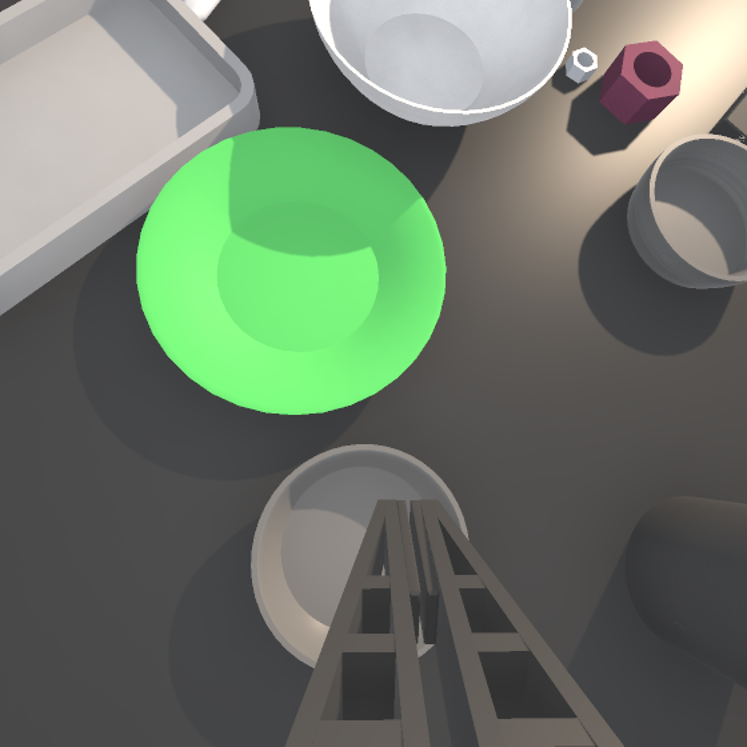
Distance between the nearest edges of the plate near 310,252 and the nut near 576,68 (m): 0.145
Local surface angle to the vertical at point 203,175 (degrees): 66
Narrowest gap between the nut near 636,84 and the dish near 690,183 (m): 0.030
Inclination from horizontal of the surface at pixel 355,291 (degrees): 0
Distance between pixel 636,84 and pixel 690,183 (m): 0.069
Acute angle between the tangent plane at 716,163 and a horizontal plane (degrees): 77
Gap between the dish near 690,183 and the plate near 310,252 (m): 0.120
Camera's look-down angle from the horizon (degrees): 78
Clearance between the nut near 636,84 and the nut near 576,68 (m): 0.009
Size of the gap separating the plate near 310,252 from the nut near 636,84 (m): 0.152
